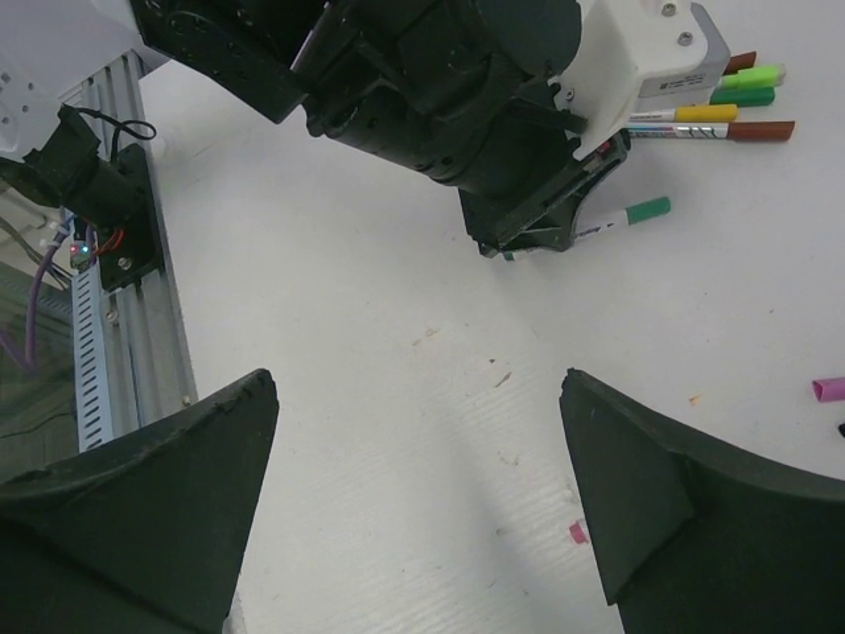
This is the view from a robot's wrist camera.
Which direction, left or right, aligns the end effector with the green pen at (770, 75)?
right
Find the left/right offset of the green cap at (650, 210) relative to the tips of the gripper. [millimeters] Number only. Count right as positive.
+163
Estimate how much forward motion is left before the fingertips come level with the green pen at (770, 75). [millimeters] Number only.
296
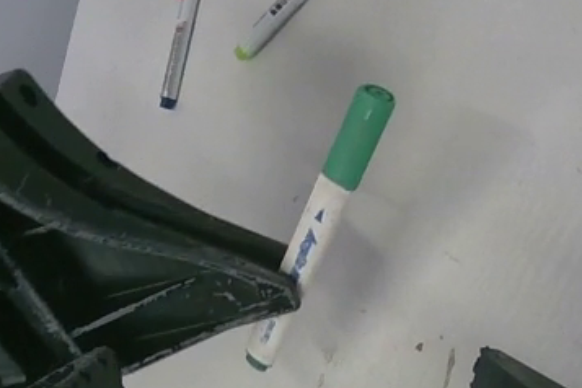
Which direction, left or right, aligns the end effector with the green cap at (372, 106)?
right
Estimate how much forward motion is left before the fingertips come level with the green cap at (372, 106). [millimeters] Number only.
73
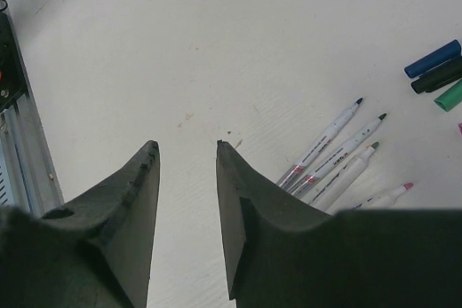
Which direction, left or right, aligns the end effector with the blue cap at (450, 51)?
right
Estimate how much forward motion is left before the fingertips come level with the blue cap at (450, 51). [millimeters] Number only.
126
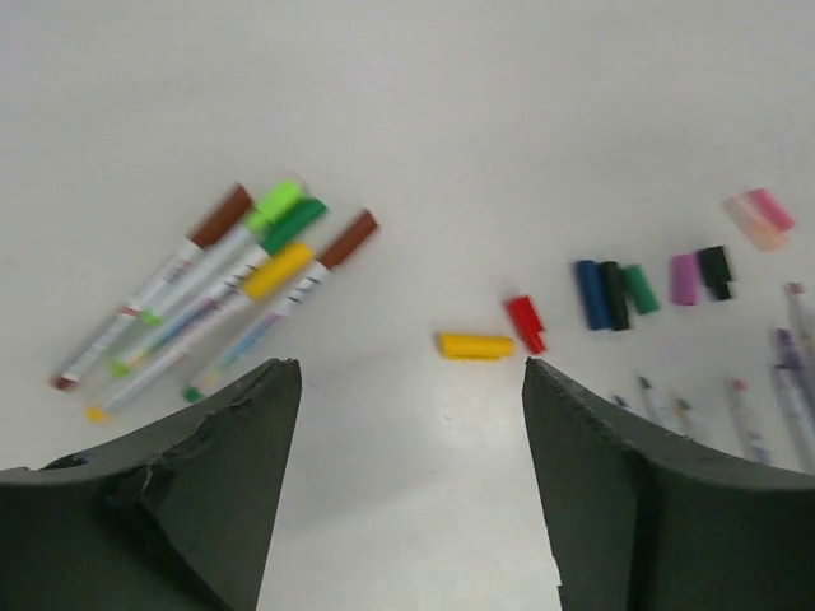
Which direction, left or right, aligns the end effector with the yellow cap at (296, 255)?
left
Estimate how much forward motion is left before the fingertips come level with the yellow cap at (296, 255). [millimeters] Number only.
115
